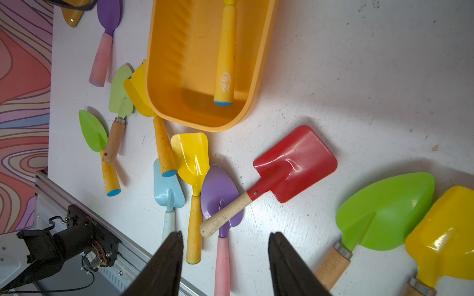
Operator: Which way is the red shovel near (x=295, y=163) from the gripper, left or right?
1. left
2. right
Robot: 2.
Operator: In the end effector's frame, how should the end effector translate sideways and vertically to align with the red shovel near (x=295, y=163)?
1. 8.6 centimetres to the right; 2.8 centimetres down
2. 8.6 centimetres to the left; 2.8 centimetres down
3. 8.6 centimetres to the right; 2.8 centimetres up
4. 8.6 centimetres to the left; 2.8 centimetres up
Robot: 1.
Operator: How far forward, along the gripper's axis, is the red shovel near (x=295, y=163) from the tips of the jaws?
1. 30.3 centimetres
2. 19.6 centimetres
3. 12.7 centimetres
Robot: 3.
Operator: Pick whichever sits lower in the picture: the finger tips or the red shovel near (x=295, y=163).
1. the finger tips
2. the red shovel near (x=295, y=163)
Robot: 1.
